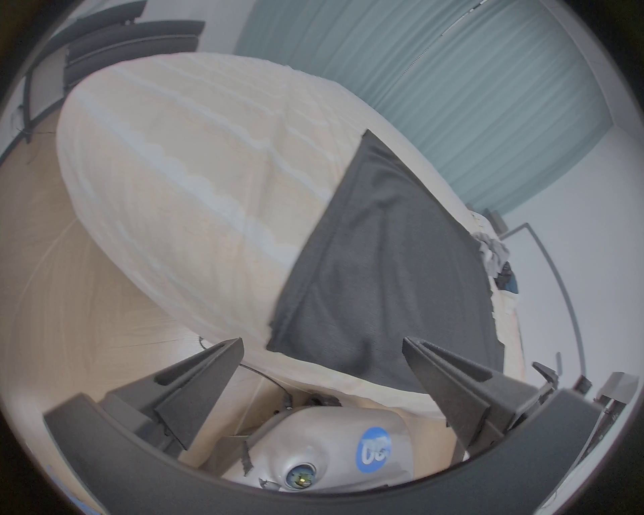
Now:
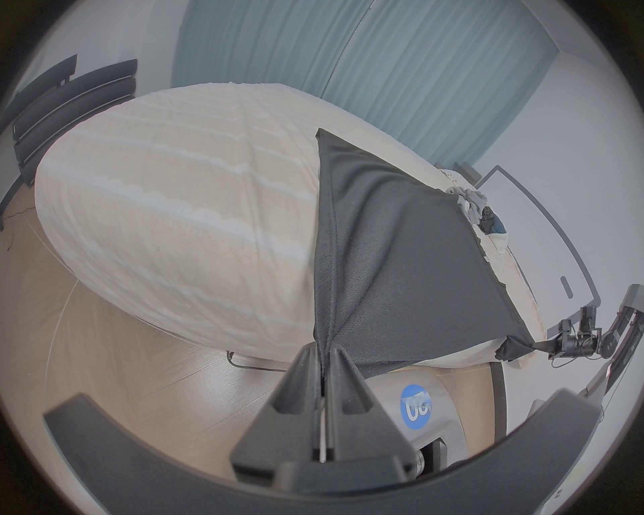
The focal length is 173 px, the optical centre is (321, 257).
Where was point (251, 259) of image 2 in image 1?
[231, 252]
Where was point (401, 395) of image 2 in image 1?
[362, 436]
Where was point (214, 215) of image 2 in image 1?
[207, 187]
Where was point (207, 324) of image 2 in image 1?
[177, 303]
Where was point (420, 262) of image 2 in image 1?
[432, 308]
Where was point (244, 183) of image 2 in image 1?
[257, 160]
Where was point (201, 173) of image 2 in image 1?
[213, 136]
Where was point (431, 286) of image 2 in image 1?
[435, 340]
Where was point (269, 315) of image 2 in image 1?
[238, 323]
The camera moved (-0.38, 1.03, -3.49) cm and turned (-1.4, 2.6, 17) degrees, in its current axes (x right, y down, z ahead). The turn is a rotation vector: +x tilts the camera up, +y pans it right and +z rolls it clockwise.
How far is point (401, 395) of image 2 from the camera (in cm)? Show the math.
Same point in image 1: (362, 436)
Lens distortion: too large to triangulate
Depth by eye ≈ 26.6 cm
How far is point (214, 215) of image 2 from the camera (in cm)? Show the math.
Same point in image 1: (207, 187)
Lens distortion: too large to triangulate
Depth by eye ≈ 13.1 cm
